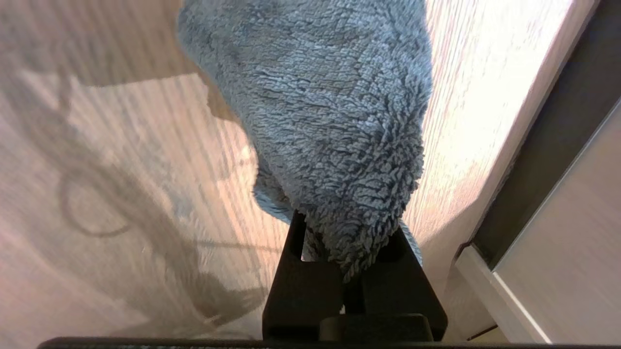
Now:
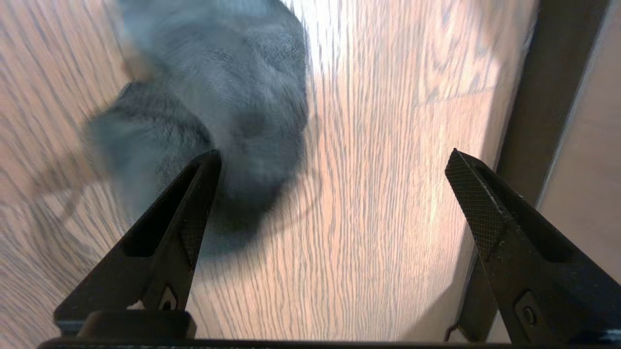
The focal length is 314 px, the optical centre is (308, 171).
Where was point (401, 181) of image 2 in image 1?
[449, 72]
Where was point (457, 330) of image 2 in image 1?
[470, 247]
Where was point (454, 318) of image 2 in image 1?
[471, 234]
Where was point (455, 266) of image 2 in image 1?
[484, 182]
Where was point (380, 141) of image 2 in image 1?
[434, 13]
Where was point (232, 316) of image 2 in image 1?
[244, 217]
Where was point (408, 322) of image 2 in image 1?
[424, 235]
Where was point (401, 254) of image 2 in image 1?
[432, 163]
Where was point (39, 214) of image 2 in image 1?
[0, 76]
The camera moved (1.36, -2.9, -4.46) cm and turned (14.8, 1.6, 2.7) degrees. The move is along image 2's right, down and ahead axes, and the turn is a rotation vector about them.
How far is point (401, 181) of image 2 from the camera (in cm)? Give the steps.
Match in image 1: (449, 72)
Lens distortion: small
Without the rotation = (449, 72) rotated by (-14.8, -1.6, -2.7) degrees = (430, 151)
Shift in y = 151 − 181 = -30 px
Pixels from centre = 151 − 171 = -20 px
Depth = (focal length × move down − pixels from centre × move ahead) ÷ shift = (314 × (-2.9) − (-20) × (-4.46)) ÷ (-30) = (-910.6 − 89.2) ÷ (-30) = -999.8 ÷ (-30) = 33.3 cm
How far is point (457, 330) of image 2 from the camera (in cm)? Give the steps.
Match in image 1: (470, 247)
Lens distortion: small
Without the rotation = (470, 247) rotated by (-14.8, -1.6, -2.7) degrees = (480, 330)
Shift in x = 480 − 457 = 23 px
Pixels from centre = 480 − 308 = 172 px
Depth = (focal length × move right − pixels from centre × move ahead) ÷ shift = (314 × 1.36 − 172 × (-4.46)) ÷ 23 = (427.04 − (-767.12)) ÷ 23 = 1194.16 ÷ 23 = 51.9 cm
